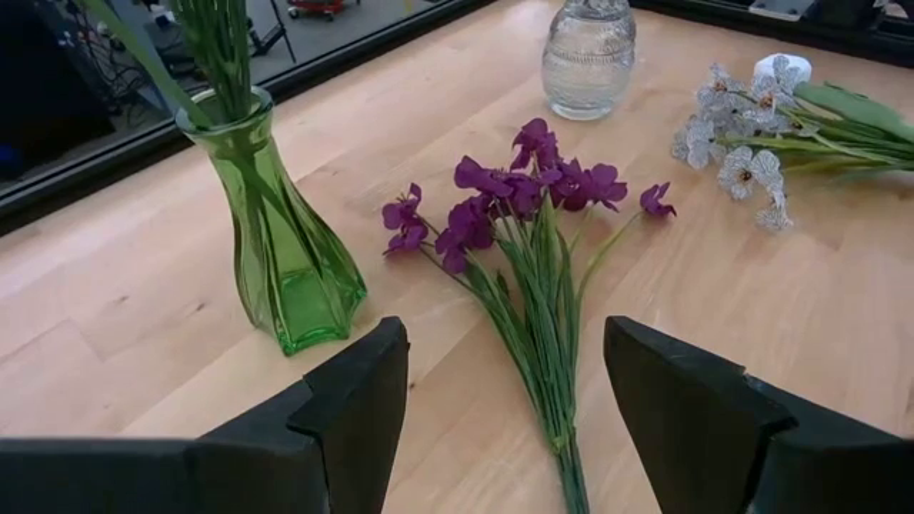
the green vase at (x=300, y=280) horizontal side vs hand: left
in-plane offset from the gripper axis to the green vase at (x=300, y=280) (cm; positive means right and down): [-9.3, 3.5]
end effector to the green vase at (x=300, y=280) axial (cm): 12.2
